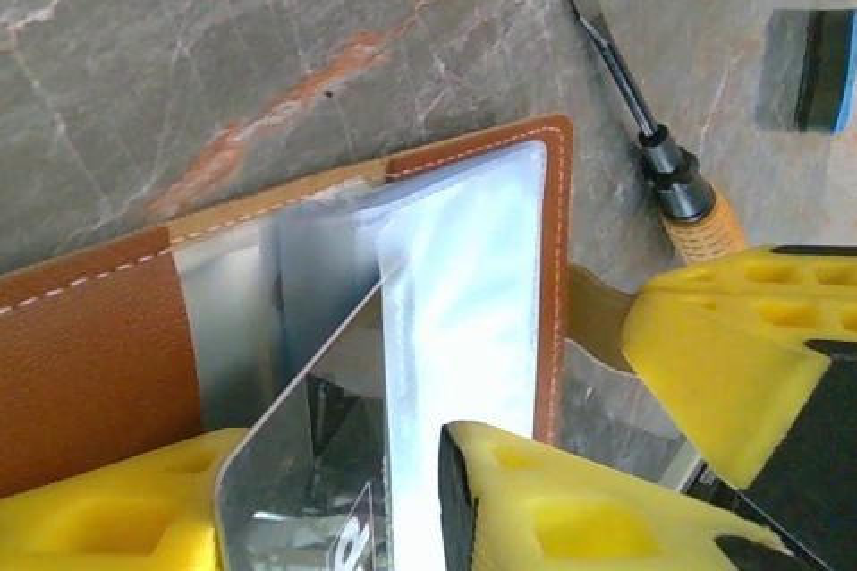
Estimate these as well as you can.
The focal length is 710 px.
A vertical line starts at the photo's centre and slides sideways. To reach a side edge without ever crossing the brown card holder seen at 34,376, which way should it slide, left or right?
right
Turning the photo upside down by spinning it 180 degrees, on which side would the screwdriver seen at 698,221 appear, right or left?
left
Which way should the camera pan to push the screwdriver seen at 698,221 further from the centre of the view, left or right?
left
